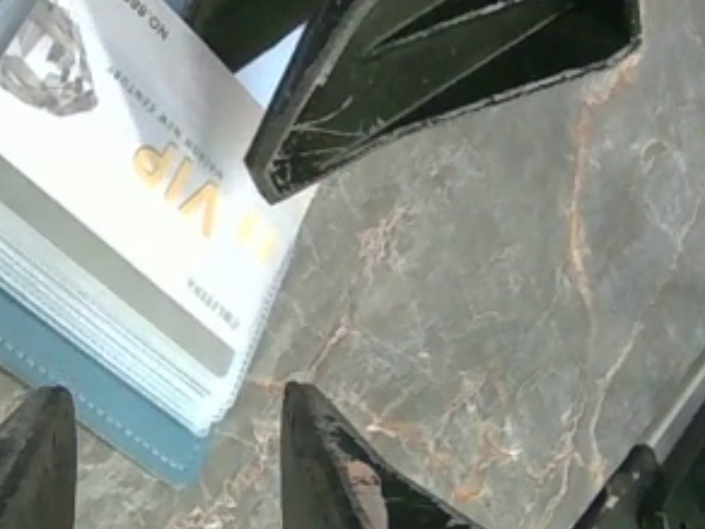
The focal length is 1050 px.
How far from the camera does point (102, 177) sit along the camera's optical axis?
0.22m

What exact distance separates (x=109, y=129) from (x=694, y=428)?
0.954 feet

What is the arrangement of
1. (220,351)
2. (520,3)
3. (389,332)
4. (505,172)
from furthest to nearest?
(505,172)
(389,332)
(220,351)
(520,3)

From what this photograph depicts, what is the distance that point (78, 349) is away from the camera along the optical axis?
0.22m

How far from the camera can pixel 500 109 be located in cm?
36.6

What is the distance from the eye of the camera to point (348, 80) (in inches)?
8.18

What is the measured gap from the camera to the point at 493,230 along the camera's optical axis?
351mm

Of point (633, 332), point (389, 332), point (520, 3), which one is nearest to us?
point (520, 3)

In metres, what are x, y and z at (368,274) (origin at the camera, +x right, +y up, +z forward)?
(0.003, -0.003, 0.301)

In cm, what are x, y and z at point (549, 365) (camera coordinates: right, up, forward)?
(6.4, -3.4, 36.3)

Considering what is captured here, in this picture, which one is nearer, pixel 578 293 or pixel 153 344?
pixel 153 344

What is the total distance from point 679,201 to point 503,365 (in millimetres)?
152

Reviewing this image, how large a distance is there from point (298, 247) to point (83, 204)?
8.0 cm

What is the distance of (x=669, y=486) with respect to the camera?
1.293ft

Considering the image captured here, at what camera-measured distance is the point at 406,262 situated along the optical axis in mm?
315

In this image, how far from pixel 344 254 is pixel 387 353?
0.03 metres

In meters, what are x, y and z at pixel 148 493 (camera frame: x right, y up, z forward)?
(-0.046, -0.052, 0.232)

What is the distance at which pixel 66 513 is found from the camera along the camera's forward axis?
12.9 cm

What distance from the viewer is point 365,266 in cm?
30.1

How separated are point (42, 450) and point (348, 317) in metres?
0.18

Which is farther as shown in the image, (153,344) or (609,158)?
(609,158)

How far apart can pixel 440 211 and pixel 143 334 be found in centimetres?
13.4

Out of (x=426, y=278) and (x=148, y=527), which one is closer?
(x=148, y=527)
